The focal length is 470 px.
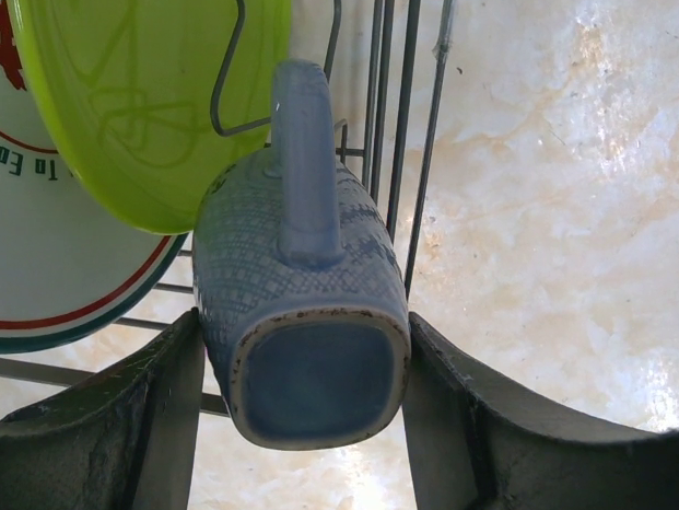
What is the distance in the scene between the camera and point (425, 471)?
0.104 meters

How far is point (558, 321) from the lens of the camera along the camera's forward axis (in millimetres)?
263

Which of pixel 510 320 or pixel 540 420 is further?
pixel 510 320

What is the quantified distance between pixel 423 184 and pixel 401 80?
0.052 meters

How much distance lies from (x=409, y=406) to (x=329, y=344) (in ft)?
0.105

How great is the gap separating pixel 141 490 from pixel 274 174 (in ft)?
0.255

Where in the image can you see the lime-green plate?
(138, 100)

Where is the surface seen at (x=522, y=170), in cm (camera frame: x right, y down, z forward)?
(8.9, -4.2, 23.5)

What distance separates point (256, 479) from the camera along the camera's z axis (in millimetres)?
348

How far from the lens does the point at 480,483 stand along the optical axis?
0.235 ft

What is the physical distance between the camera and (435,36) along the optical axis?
0.717 ft

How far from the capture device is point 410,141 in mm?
238

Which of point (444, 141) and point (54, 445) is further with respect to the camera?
point (444, 141)

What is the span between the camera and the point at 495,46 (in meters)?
0.217

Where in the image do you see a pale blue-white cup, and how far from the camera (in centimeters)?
[303, 264], 10.5 centimeters

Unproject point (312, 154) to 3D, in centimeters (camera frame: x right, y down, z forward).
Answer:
(-0.6, -2.2, 10.6)

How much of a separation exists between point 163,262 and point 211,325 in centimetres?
8.0

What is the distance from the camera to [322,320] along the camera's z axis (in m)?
0.102
